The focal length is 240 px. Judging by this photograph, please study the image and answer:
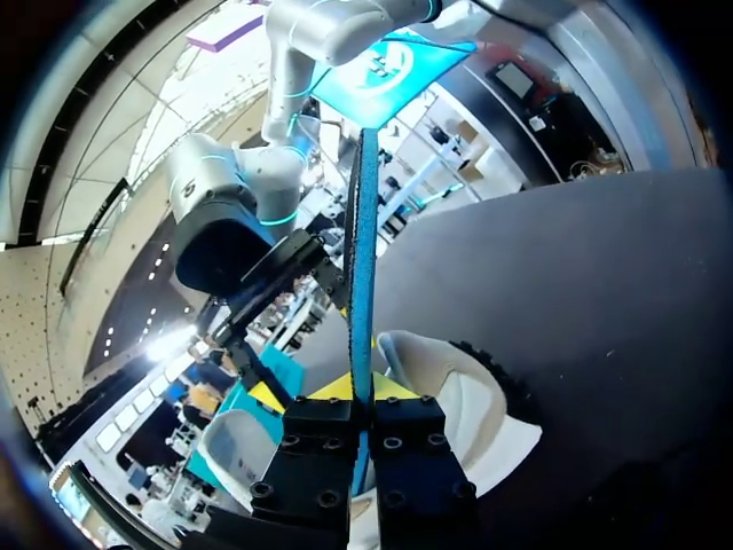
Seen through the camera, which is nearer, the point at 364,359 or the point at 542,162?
the point at 364,359

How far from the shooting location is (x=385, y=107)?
3.618ft

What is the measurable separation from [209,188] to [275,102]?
406 millimetres

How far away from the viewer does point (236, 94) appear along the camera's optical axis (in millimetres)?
3745

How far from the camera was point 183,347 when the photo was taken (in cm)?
513.2

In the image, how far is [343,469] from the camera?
0.178 feet

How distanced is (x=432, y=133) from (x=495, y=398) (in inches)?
132.81

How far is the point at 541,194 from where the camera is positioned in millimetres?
289

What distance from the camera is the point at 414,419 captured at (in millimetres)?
70

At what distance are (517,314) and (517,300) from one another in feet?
0.064

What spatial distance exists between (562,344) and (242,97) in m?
6.342

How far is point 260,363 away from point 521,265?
0.297 metres

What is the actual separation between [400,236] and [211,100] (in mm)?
5920

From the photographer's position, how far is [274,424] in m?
0.402

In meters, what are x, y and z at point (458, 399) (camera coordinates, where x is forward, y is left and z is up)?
(0.101, -0.045, -0.057)

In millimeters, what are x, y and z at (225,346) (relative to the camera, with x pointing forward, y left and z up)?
(188, 126, -59)

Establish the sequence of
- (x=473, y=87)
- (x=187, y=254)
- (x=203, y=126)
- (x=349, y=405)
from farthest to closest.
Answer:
(x=203, y=126) > (x=473, y=87) > (x=187, y=254) > (x=349, y=405)

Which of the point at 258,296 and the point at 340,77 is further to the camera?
the point at 340,77

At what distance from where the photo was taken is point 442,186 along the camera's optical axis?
13.444ft

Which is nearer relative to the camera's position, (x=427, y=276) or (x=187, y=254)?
(x=187, y=254)

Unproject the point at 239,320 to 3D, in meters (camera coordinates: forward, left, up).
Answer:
(0.191, 0.109, -0.035)

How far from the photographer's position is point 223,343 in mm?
187

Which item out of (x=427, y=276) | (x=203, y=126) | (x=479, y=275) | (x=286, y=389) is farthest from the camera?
(x=203, y=126)
